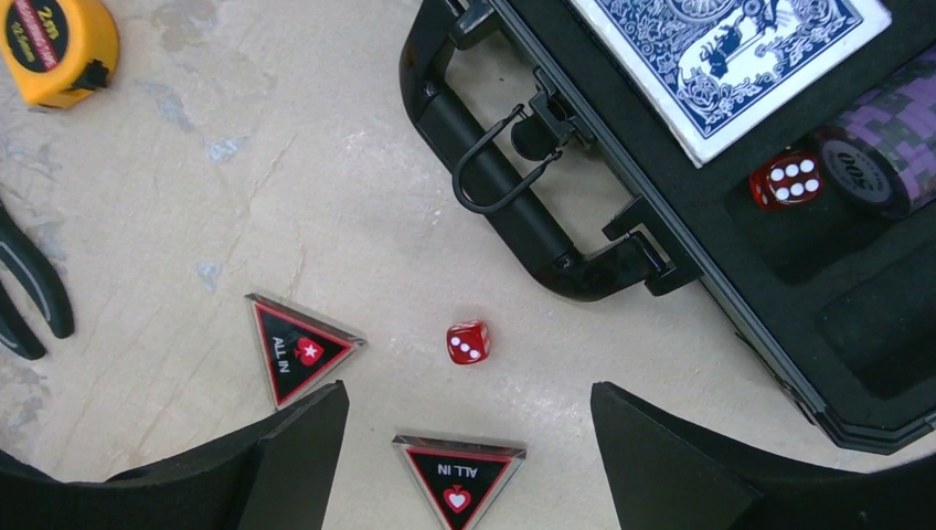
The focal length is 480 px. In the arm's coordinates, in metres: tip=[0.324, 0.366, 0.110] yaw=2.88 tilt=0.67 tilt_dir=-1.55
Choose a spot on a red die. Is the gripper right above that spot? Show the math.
Red die: pixel (466, 337)
Going straight down, the gripper lands at: (510, 325)
Gap right in the picture ≈ -0.018 m
Gap up in the picture ≈ -0.003 m
Picture right, in the arm's axes = (cos(yaw), sin(yaw)) = (cos(2.88), sin(2.88)) = (-0.966, 0.259)
Picture up, in the arm's axes = (-sin(yaw), cos(yaw)) = (-0.259, -0.966)
Move = gap right × picture right + gap up × picture up = -0.018 × (-0.966, 0.259) + (-0.003) × (-0.259, -0.966) = (0.018, -0.002) m
Goal = tip + move = (0.324, 0.366) + (0.018, -0.002) = (0.342, 0.364) m
Distance to move = √(0.018² + (-0.002)²) = 0.018 m
Lined up (within 0.02 m)? 0.018 < 0.02, so yes
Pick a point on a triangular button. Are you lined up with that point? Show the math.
Triangular button: pixel (307, 347)
Going straight down, the gripper lands at: (510, 325)
Gap right in the picture ≈ -0.108 m
Gap up in the picture ≈ -0.014 m
Picture right, in the arm's axes = (cos(yaw), sin(yaw)) = (cos(2.88), sin(2.88)) = (-0.966, 0.259)
Picture up, in the arm's axes = (-sin(yaw), cos(yaw)) = (-0.259, -0.966)
Move = gap right × picture right + gap up × picture up = -0.108 × (-0.966, 0.259) + (-0.014) × (-0.259, -0.966) = (0.108, -0.014) m
Goal = tip + move = (0.324, 0.366) + (0.108, -0.014) = (0.432, 0.352) m
Distance to move = √(0.108² + (-0.014)²) = 0.109 m
Lined up (within 0.02 m)? 0.109 ≥ 0.02, so no
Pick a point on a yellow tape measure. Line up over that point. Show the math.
Yellow tape measure: pixel (63, 41)
Going straight down, the gripper lands at: (510, 325)
Gap right in the picture ≈ -0.226 m
Gap up in the picture ≈ 0.144 m
Picture right, in the arm's axes = (cos(yaw), sin(yaw)) = (cos(2.88), sin(2.88)) = (-0.966, 0.259)
Picture up, in the arm's axes = (-sin(yaw), cos(yaw)) = (-0.259, -0.966)
Move = gap right × picture right + gap up × picture up = -0.226 × (-0.966, 0.259) + 0.144 × (-0.259, -0.966) = (0.181, -0.198) m
Goal = tip + move = (0.324, 0.366) + (0.181, -0.198) = (0.505, 0.168) m
Distance to move = √(0.181² + (-0.198)²) = 0.268 m
Lined up before moving (within 0.02 m)? 0.268 ≥ 0.02, so no
